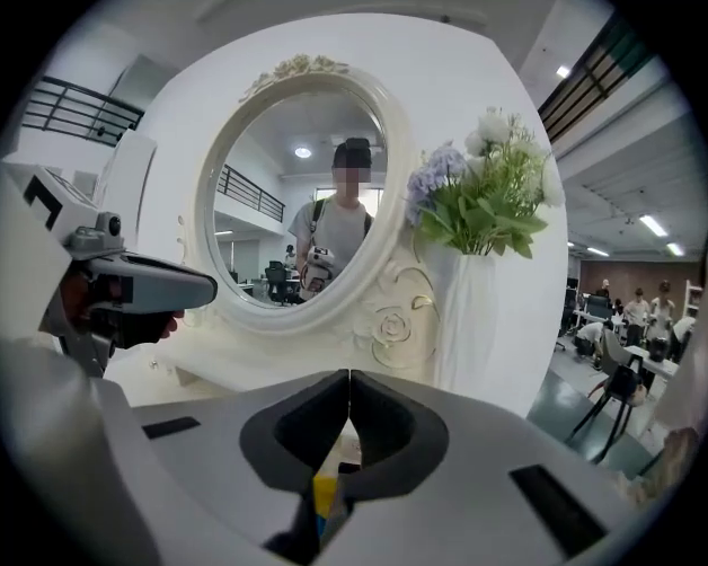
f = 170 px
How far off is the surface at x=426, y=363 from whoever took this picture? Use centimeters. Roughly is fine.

I'd say 26 cm.

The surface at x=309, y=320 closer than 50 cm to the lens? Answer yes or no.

Yes

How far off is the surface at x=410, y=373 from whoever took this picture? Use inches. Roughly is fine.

11 in, roughly.

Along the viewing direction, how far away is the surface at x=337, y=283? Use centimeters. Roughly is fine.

I'd say 27 cm.

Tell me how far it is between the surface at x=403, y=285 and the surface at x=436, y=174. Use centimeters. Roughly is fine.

My estimate is 16 cm.

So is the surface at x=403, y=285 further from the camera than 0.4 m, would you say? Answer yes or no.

No

